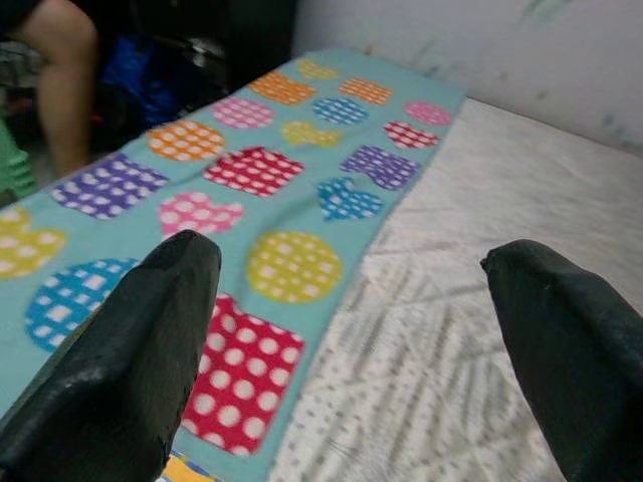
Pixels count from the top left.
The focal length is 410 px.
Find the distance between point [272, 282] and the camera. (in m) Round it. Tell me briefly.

The picture puts point [272, 282] at a depth of 0.54 metres.

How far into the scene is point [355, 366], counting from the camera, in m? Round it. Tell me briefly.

Measured from the camera, point [355, 366] is 0.47 metres away.

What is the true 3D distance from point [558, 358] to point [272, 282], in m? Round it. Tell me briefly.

The distance of point [558, 358] from point [272, 282] is about 0.48 metres.

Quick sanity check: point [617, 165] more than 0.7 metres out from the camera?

yes

